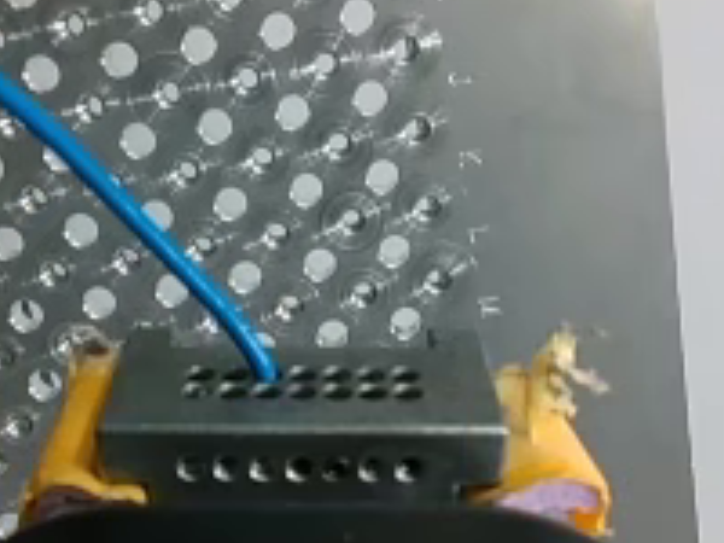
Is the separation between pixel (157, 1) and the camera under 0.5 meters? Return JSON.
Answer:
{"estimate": true}
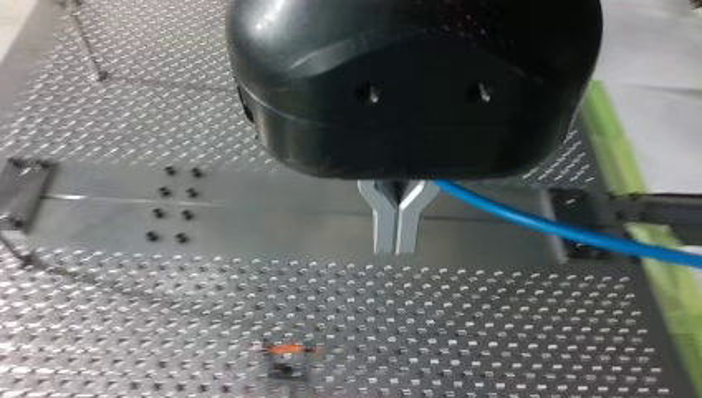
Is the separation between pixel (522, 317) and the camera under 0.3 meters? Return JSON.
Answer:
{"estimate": false}
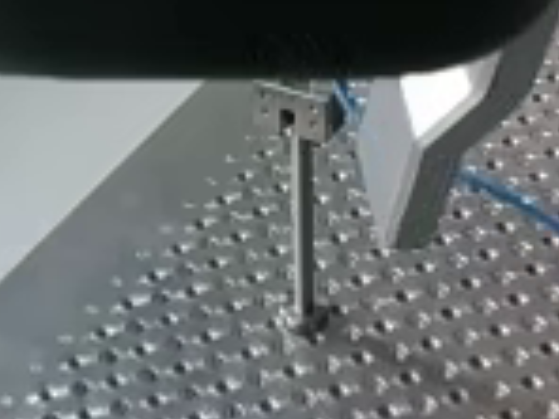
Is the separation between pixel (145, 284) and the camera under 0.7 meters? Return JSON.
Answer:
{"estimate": true}
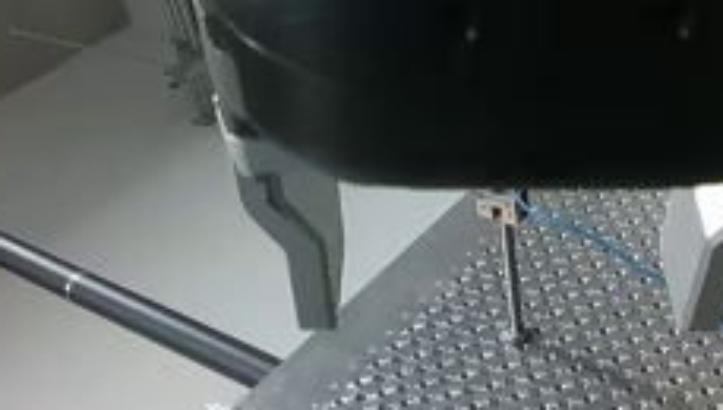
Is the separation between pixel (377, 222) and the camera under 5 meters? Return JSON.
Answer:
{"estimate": true}
